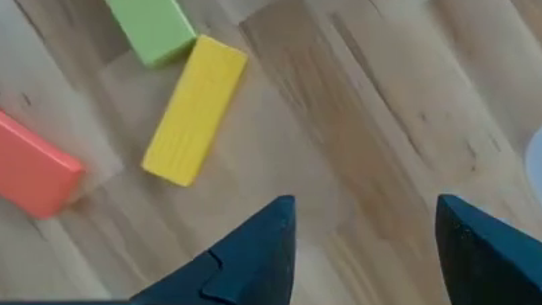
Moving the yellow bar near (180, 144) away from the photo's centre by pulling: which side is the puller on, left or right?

Left

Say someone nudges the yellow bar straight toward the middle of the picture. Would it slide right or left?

Right

